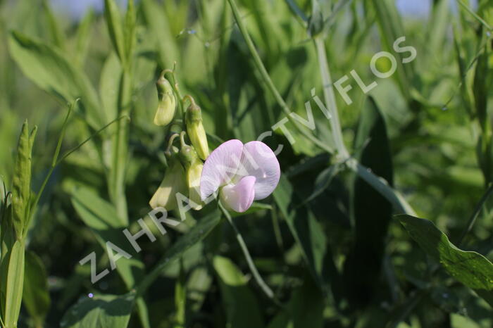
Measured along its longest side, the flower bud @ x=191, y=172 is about 2 cm.
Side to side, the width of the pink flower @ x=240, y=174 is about 2 cm.
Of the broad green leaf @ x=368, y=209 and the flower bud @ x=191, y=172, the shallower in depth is the flower bud.
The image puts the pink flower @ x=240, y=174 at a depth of 19 cm.
